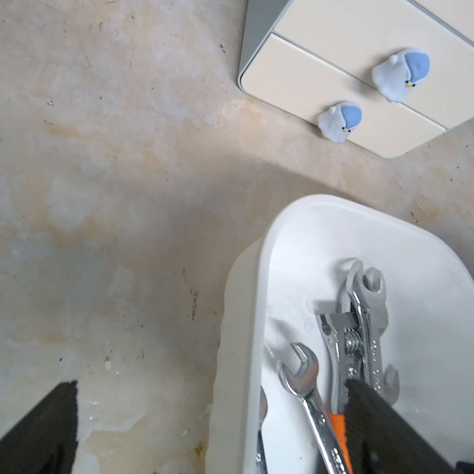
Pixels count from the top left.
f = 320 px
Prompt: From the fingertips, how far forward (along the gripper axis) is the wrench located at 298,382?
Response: The wrench located at 298,382 is 0.060 metres ahead.

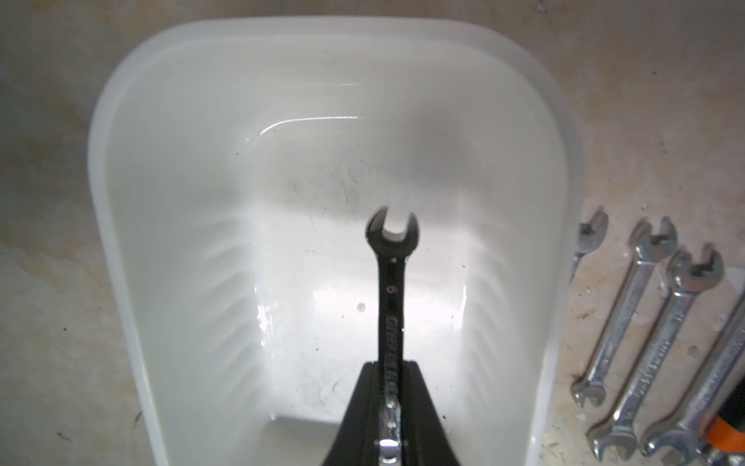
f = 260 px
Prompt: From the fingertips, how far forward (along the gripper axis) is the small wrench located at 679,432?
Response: The small wrench located at 679,432 is 0.042 metres ahead.

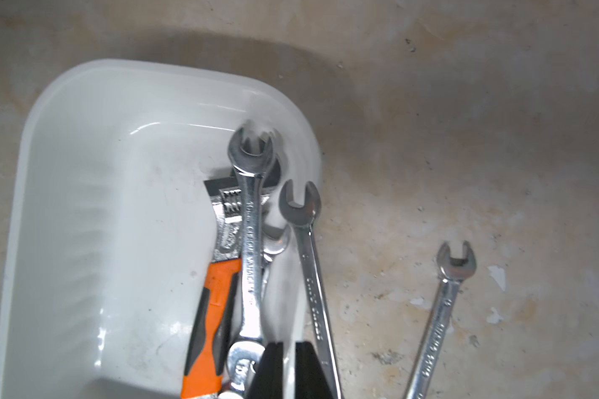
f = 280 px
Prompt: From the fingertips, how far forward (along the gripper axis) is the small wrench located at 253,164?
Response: The small wrench located at 253,164 is 0.121 metres ahead.

